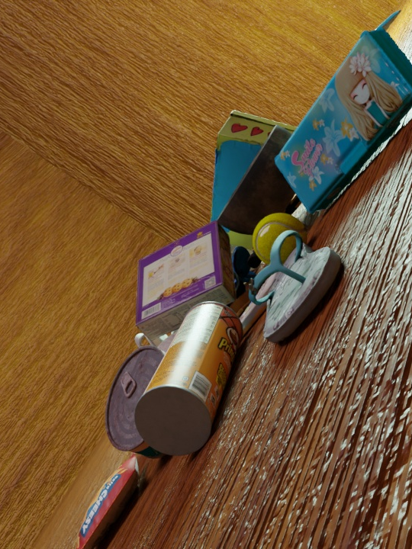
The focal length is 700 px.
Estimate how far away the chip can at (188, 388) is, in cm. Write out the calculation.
Edge pixels: (229, 307), (157, 451)
Real size parallel to the image plane ~ 17.2 cm
Size in the image = sqrt((229 - 157)**2 + (451 - 307)**2) = 161 px
Distance from the camera = focal length * real size / size in the image = 700 * 17.2 / 161 = 74.8 cm
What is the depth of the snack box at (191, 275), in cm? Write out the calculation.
Edge pixels: (135, 310), (231, 258)
Real size parallel to the image plane ~ 15.8 cm
Size in the image = sqrt((231 - 135)**2 + (310 - 258)**2) = 109 px
Distance from the camera = focal length * real size / size in the image = 700 * 15.8 / 109 = 101.5 cm
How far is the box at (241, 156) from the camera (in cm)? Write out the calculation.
Edge pixels: (276, 121), (231, 247)
Real size parallel to the image plane ~ 22.2 cm
Size in the image = sqrt((276 - 231)**2 + (247 - 121)**2) = 134 px
Distance from the camera = focal length * real size / size in the image = 700 * 22.2 / 134 = 116.0 cm
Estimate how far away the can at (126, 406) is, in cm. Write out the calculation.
Edge pixels: (148, 345), (145, 456)
Real size parallel to the image plane ~ 13.6 cm
Size in the image = sqrt((148 - 145)**2 + (456 - 345)**2) = 111 px
Distance from the camera = focal length * real size / size in the image = 700 * 13.6 / 111 = 85.8 cm
